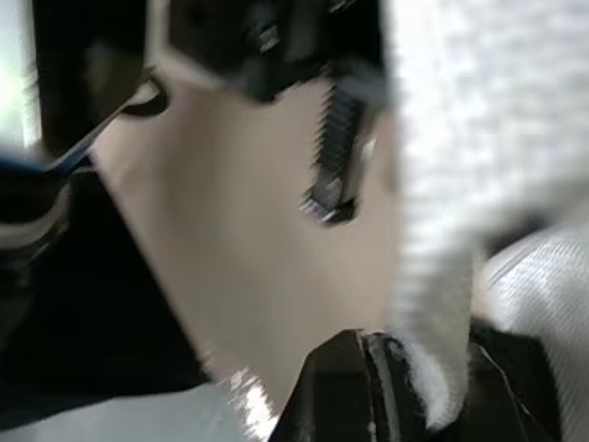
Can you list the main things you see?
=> White textured fabric, a dark ridged part, shiny black parts, a beige surface
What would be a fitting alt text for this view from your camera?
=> A blurry close-up of white textured fabric and dark mechanical-looking parts in front of a plain beige surface.
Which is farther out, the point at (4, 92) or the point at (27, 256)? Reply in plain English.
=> The point at (27, 256) is further away.
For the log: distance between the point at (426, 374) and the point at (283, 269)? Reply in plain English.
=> Roughly 23 cm in a straight line.
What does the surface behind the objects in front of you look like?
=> It is a plain, smooth beige or tan surface with a dark area beside it on the left.
